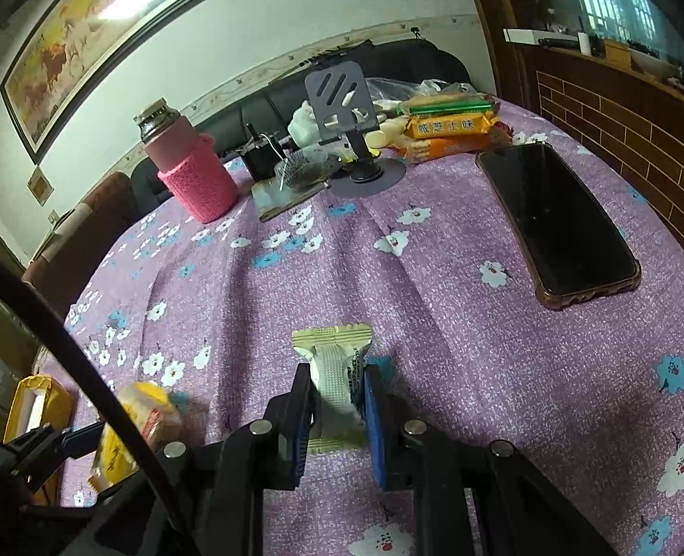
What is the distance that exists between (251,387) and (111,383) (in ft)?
0.61

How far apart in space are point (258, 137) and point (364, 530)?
413 millimetres

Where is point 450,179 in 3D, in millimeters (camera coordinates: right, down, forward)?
(94, -86, 226)

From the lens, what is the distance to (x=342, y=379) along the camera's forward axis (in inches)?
4.13

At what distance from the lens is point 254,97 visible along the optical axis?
1.11 metres

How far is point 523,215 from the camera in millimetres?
158

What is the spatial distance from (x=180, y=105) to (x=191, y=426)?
168.4 centimetres

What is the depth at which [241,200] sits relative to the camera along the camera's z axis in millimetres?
355

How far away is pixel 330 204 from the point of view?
0.850ft

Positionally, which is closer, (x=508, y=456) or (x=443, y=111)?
(x=508, y=456)

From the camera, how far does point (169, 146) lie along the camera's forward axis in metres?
0.27

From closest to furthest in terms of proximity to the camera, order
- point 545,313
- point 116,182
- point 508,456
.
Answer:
point 508,456 → point 545,313 → point 116,182

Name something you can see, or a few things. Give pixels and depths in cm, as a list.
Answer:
- small white snack (334, 379): 10.5 cm

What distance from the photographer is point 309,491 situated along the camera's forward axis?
0.11m

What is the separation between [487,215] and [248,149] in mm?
307

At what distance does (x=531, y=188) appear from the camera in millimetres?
167

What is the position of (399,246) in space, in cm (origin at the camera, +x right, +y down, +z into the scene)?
(3.8, -2.1, 19.0)

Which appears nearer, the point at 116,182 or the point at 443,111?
the point at 443,111
